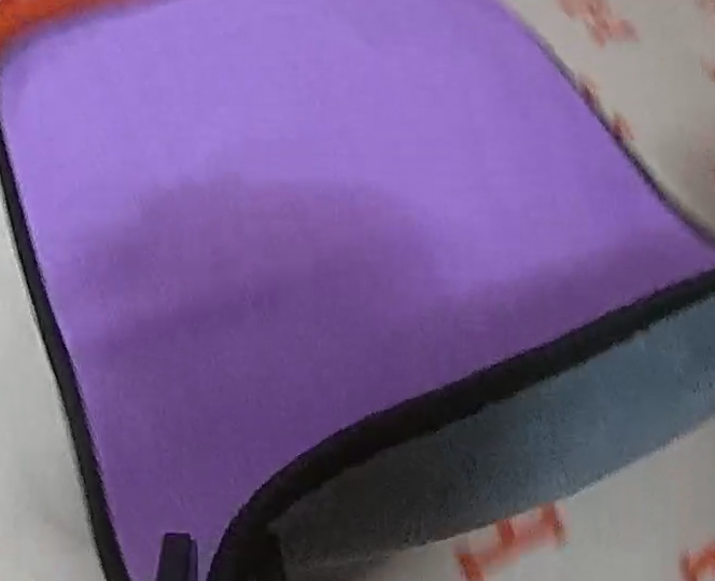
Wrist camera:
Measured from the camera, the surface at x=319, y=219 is 26.1 centimetres away.
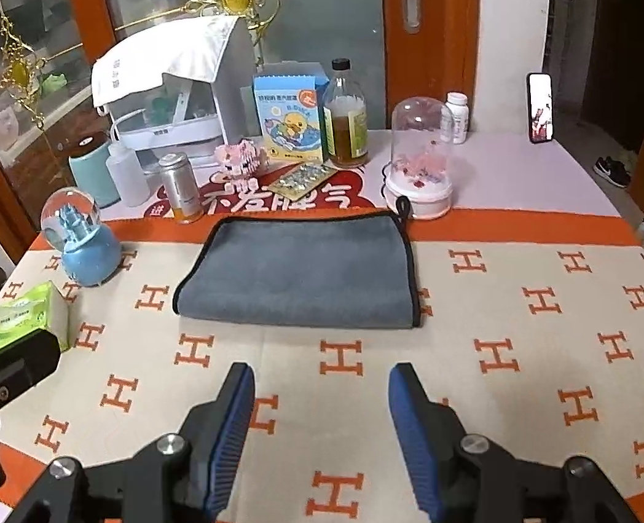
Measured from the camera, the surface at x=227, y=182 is 68.1 centimetres away.
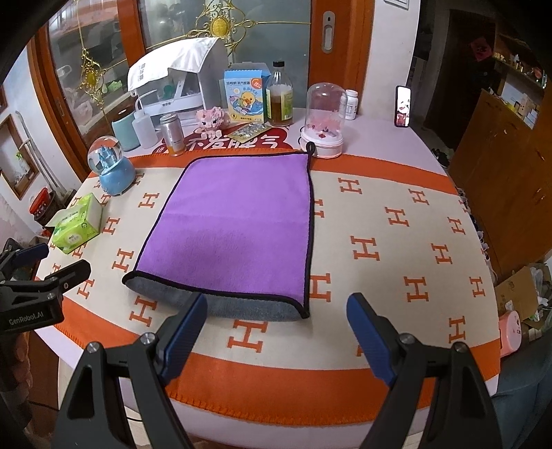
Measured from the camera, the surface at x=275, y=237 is 33.9 centimetres away.
